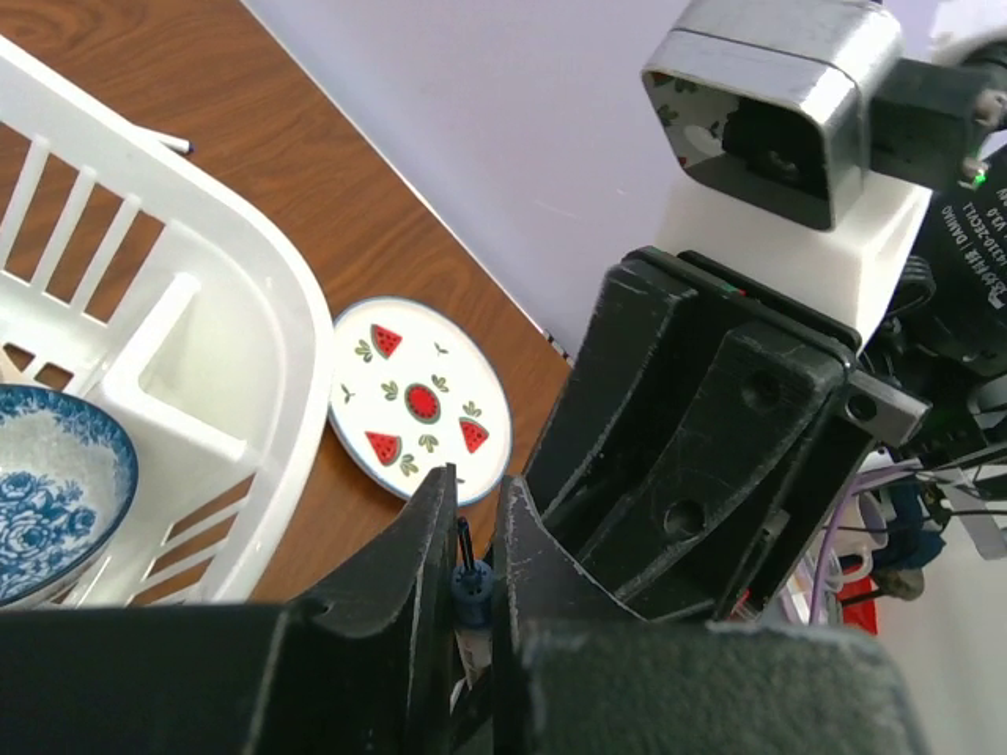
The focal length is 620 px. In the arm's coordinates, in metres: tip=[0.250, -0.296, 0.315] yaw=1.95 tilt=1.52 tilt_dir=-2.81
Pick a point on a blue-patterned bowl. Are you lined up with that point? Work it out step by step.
Blue-patterned bowl: at (68, 456)
Where the gripper would land if it went straight down: (148, 690)
Offset right in the image ≈ -0.081 m
Offset up in the image ≈ 0.085 m
Image right, in the arm's axes = (cos(yaw), sin(yaw)) = (cos(1.95), sin(1.95)) = (-0.370, 0.929)
Image up, in the arm's axes = (-sin(yaw), cos(yaw)) = (-0.929, -0.370)
Move = offset right × image right + offset up × image up = -0.081 × (-0.370, 0.929) + 0.085 × (-0.929, -0.370) = (-0.049, -0.107) m
Goal = tip + move = (0.250, -0.296) + (-0.049, -0.107) = (0.201, -0.403) m
Distance to move = √((-0.049)² + (-0.107)²) = 0.118 m
Lined up (within 0.02 m)? 0.118 ≥ 0.02, so no
